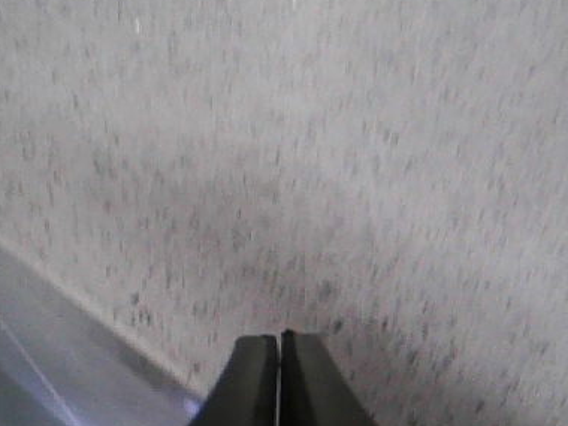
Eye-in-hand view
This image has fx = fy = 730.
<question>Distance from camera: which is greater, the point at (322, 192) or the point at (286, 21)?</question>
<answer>When the point at (322, 192) and the point at (286, 21) are compared by camera distance, the farther is the point at (286, 21).</answer>
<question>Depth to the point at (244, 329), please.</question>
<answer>The camera is separated from the point at (244, 329) by 236 mm.</answer>
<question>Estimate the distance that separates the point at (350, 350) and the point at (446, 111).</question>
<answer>Taking depth into account, the point at (350, 350) and the point at (446, 111) are 107 mm apart.</answer>
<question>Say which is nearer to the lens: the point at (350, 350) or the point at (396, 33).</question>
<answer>The point at (350, 350) and the point at (396, 33) differ in depth, and the closer of them is the point at (350, 350).</answer>
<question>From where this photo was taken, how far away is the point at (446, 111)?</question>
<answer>From the viewpoint of this photo, the point at (446, 111) is 286 mm away.</answer>
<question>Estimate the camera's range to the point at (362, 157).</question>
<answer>The point at (362, 157) is at a depth of 274 mm.</answer>
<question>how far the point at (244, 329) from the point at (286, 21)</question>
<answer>The direct distance between the point at (244, 329) and the point at (286, 21) works out to 142 mm.</answer>
